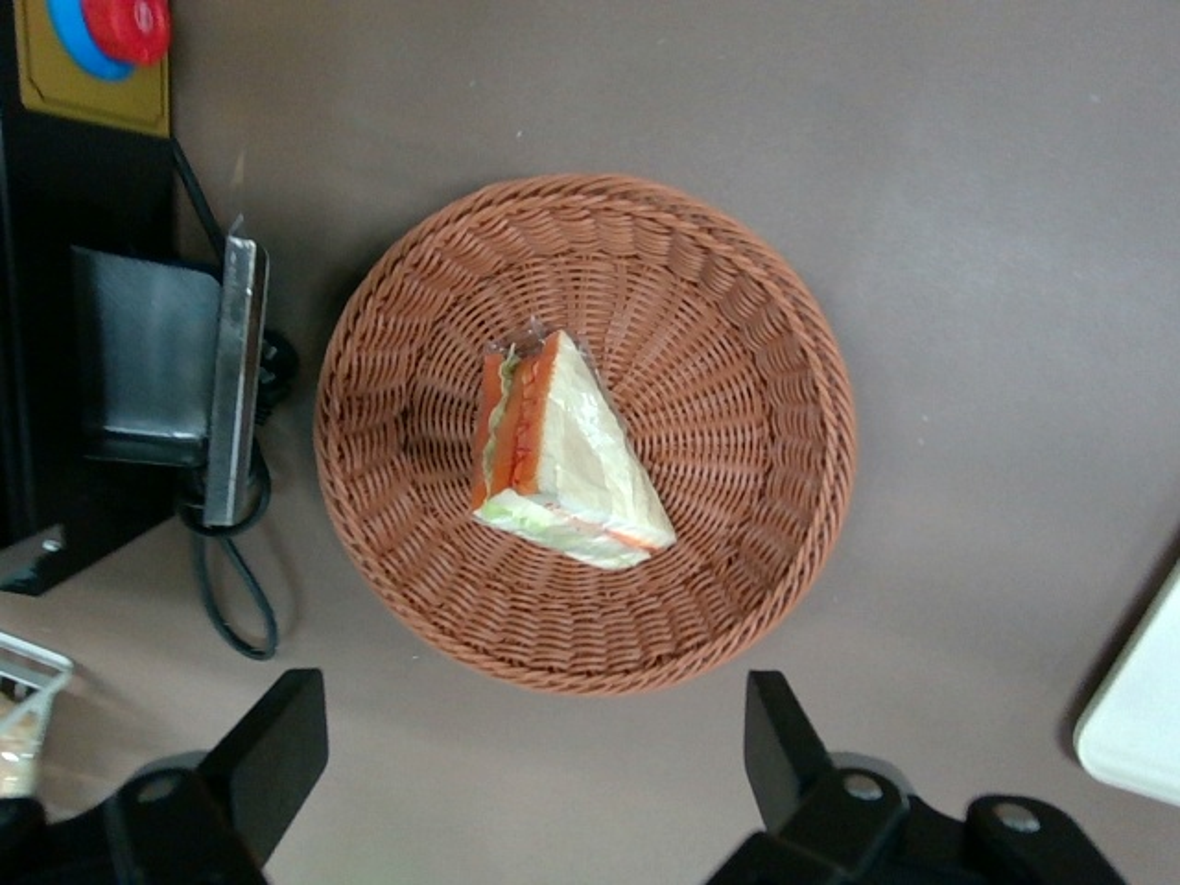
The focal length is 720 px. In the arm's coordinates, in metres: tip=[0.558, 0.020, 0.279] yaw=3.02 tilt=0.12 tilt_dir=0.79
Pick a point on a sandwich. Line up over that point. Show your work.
Sandwich: pixel (559, 480)
Going straight down, the gripper lands at: (599, 450)
Error right in the picture ≈ -0.015 m
Error up in the picture ≈ -0.004 m
Picture right, in the arm's axes = (cos(yaw), sin(yaw)) = (cos(3.02), sin(3.02)) = (-0.993, 0.121)
Picture up, in the arm's axes = (-sin(yaw), cos(yaw)) = (-0.121, -0.993)
Move = error right × picture right + error up × picture up = -0.015 × (-0.993, 0.121) + (-0.004) × (-0.121, -0.993) = (0.015, 0.002) m
Target = tip + move = (0.558, 0.020) + (0.015, 0.002) = (0.573, 0.022) m
Distance to move = √(0.015² + 0.002²) = 0.015 m
Already lined up (within 0.02 m)? 0.015 < 0.02, so yes
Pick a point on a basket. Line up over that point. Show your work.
Basket: pixel (707, 336)
Going straight down, the gripper lands at: (599, 450)
Error right in the picture ≈ 0.057 m
Error up in the picture ≈ 0.050 m
Picture right, in the arm's axes = (cos(yaw), sin(yaw)) = (cos(3.02), sin(3.02)) = (-0.993, 0.121)
Picture up, in the arm's axes = (-sin(yaw), cos(yaw)) = (-0.121, -0.993)
Move = error right × picture right + error up × picture up = 0.057 × (-0.993, 0.121) + 0.050 × (-0.121, -0.993) = (-0.063, -0.043) m
Target = tip + move = (0.558, 0.020) + (-0.063, -0.043) = (0.495, -0.023) m
Distance to move = √((-0.063)² + (-0.043)²) = 0.076 m
Already lined up (within 0.02 m)? 0.076 ≥ 0.02, so no
